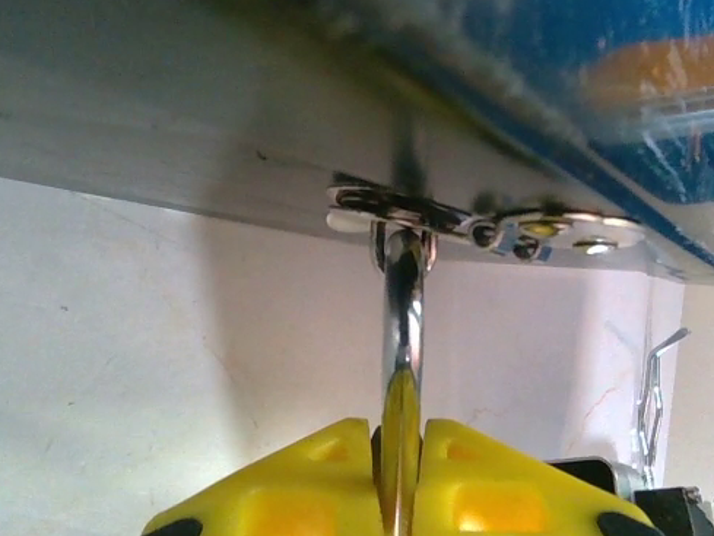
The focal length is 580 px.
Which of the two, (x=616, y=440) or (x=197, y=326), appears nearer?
(x=197, y=326)

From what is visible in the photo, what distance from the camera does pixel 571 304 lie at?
0.293m

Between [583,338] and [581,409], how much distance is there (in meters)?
0.040

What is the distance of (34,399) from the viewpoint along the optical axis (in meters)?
0.093

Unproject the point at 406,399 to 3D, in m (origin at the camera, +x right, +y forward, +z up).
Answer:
(0.006, 0.071, -0.016)

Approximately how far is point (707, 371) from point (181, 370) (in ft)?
2.063

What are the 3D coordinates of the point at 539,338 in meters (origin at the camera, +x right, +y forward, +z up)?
(0.083, 0.258, -0.032)

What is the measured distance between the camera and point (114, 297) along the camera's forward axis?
10.2 centimetres

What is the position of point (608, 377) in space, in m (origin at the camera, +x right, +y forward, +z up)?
(0.159, 0.356, -0.069)

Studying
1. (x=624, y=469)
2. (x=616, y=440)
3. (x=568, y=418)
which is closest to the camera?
(x=624, y=469)

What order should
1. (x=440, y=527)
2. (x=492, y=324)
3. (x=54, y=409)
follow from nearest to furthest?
(x=440, y=527) < (x=54, y=409) < (x=492, y=324)

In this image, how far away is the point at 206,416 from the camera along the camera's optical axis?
119 millimetres

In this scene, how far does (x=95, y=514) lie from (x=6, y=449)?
2.1cm

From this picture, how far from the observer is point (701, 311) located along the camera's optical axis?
61.1 cm

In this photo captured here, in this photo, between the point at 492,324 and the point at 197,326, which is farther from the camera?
the point at 492,324

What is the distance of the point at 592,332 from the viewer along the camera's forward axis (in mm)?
323

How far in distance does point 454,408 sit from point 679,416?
19.78 inches

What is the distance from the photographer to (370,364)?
0.527 ft

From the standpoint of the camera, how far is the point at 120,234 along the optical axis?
0.102 metres

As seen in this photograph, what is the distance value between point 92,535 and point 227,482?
0.045 m

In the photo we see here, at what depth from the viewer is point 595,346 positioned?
330 millimetres

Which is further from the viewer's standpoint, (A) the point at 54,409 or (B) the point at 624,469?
(B) the point at 624,469

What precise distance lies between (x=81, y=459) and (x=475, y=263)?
143mm
